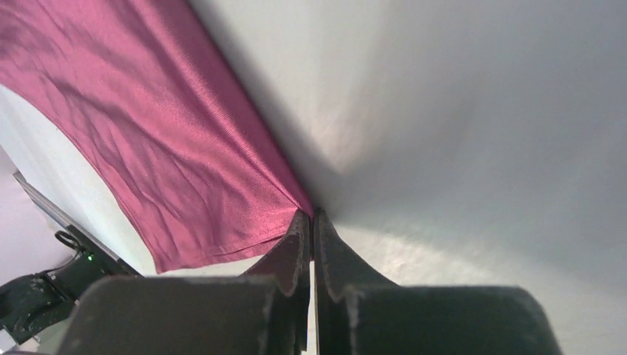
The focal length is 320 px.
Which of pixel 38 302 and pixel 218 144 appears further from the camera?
pixel 38 302

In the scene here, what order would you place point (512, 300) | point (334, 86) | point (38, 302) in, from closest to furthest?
point (512, 300), point (334, 86), point (38, 302)

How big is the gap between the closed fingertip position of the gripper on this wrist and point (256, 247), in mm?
57

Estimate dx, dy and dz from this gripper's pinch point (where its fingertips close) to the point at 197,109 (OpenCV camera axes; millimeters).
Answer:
(-54, -49, 1)

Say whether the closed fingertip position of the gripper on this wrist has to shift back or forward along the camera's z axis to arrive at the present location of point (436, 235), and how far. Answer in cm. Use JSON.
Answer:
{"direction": "back", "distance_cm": 3.1}

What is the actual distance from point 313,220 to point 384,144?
43 mm

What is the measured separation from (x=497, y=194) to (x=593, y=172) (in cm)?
2.3

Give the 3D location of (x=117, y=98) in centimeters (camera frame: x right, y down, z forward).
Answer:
(-12.2, -4.9, 19.4)

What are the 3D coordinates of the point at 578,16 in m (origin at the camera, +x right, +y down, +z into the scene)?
(0.055, -0.034, 0.066)

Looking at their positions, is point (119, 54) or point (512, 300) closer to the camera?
point (512, 300)

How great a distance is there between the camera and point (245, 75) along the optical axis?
12.9cm

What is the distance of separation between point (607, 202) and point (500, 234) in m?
0.029

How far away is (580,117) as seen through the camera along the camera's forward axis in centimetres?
7.5

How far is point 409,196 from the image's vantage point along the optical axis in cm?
11.5

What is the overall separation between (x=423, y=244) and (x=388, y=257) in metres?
0.021

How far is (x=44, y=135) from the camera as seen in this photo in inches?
14.04

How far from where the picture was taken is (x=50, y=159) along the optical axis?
400mm

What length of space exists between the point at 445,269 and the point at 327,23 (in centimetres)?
10.0

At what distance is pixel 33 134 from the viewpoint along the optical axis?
0.384 metres

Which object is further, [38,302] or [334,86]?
[38,302]

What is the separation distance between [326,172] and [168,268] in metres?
0.258

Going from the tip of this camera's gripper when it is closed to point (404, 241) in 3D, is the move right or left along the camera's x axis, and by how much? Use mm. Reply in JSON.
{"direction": "right", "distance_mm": 38}

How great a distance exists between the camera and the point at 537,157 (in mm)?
85

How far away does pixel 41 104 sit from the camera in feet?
0.941

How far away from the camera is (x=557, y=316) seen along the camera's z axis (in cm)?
10.7

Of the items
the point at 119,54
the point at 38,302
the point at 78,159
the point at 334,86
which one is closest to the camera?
the point at 334,86

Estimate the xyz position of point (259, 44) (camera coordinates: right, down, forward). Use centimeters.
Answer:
(-2.1, -4.9, 11.7)
